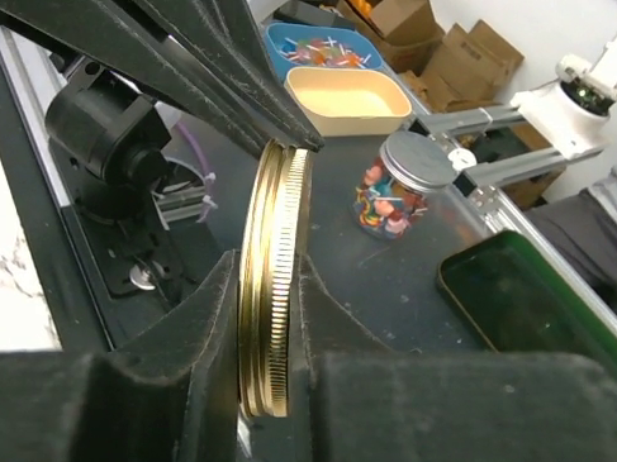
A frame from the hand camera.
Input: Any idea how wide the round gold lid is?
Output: 1.3 cm
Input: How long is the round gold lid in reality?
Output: 7.2 cm
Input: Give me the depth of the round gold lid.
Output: 12.2 cm
